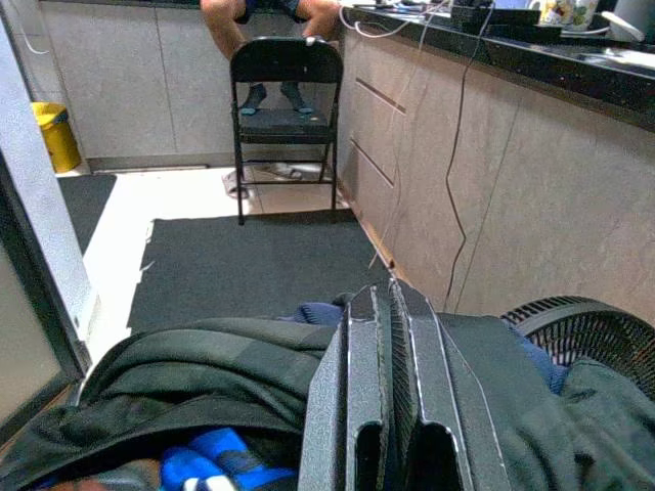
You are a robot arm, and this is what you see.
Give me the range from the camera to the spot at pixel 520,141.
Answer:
0.774 meters
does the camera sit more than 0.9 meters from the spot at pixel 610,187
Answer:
No
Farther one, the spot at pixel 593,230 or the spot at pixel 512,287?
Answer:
The spot at pixel 512,287
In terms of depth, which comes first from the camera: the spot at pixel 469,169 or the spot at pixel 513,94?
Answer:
The spot at pixel 513,94
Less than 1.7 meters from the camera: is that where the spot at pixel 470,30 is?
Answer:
Yes
